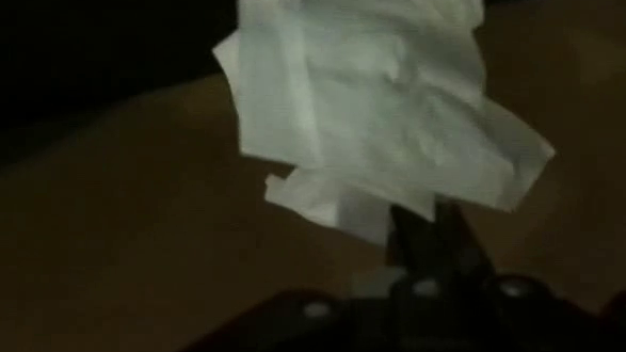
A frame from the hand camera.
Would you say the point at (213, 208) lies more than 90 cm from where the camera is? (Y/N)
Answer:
N
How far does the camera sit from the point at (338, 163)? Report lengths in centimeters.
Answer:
The depth is 16.3 cm.
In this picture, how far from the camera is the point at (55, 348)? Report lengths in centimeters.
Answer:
Roughly 40.6 cm from the viewpoint.
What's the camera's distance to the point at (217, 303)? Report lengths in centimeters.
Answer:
Approximately 40.9 cm.
